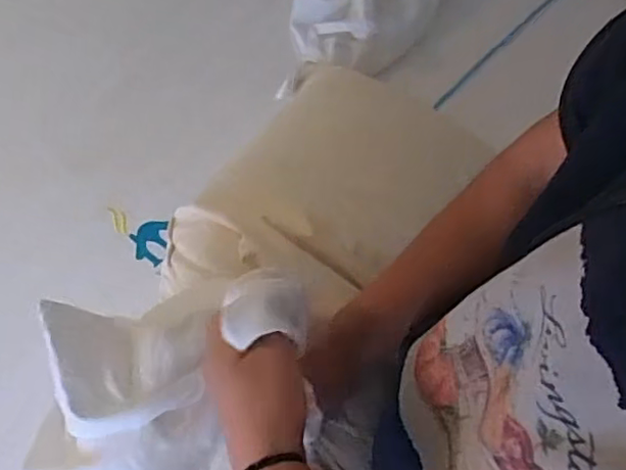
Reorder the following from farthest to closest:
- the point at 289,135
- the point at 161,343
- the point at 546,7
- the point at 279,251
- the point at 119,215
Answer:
the point at 546,7, the point at 119,215, the point at 289,135, the point at 279,251, the point at 161,343

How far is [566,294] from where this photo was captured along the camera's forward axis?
27.3cm

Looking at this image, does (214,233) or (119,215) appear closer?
(214,233)

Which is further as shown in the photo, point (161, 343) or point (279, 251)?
point (279, 251)

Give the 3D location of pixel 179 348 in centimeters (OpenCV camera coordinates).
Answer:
(-10.1, 8.6, 46.7)

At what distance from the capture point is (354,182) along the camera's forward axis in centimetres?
70.6

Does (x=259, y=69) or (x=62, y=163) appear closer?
(x=62, y=163)

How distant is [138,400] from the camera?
44.3cm

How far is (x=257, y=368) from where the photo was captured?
385 millimetres

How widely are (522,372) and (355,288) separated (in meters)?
0.310

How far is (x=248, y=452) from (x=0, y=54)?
798mm

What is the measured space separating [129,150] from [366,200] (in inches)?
16.25

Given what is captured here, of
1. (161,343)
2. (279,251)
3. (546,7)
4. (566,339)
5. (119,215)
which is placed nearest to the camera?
(566,339)

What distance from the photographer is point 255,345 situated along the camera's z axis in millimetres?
393

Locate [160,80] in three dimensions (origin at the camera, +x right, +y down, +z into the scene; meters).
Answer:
(-0.241, -0.244, 0.984)

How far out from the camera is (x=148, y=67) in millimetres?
985

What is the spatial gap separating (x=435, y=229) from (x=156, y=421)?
10.23 inches

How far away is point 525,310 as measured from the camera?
12.07 inches

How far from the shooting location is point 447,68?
37.76 inches

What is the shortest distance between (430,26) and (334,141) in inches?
12.21

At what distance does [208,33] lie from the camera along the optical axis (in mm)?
1022

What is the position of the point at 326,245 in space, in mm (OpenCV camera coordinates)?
(12, 10, 610)

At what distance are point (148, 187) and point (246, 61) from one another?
0.266 m
